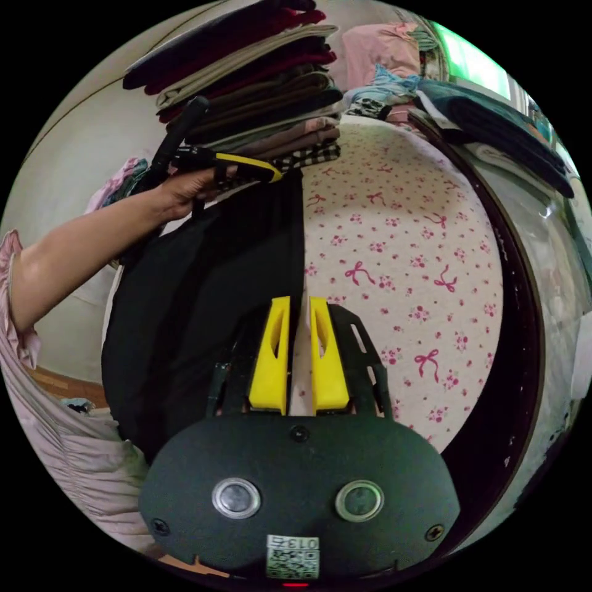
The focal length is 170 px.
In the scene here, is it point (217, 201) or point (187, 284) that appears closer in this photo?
point (187, 284)

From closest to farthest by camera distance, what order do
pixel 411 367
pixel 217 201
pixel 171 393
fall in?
pixel 411 367
pixel 171 393
pixel 217 201

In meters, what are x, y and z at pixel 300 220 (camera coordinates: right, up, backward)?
(0.008, 0.121, -0.247)

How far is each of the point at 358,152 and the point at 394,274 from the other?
30.3 cm

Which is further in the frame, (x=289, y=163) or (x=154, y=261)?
(x=154, y=261)

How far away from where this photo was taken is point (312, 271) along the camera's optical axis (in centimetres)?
21.0

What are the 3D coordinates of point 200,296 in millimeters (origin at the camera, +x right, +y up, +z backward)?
(-158, 7, -263)

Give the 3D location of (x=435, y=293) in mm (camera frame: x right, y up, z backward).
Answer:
(152, 8, -150)

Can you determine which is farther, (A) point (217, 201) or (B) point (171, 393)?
(A) point (217, 201)

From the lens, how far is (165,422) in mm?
205

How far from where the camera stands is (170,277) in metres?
0.32

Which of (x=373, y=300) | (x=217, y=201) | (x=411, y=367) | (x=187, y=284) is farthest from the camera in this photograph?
(x=217, y=201)

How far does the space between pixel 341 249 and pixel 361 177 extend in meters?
0.16

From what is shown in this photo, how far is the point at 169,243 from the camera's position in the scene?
0.39 meters

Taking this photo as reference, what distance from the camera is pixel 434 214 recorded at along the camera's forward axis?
176 mm

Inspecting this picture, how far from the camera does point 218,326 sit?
0.23 meters

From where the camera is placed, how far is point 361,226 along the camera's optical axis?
209mm

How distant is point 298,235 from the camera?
23.7 centimetres

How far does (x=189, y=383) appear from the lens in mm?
215

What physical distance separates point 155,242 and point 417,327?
689 millimetres

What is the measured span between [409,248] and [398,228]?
0.03 metres

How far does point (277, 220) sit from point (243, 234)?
64 millimetres

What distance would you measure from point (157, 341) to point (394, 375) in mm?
391
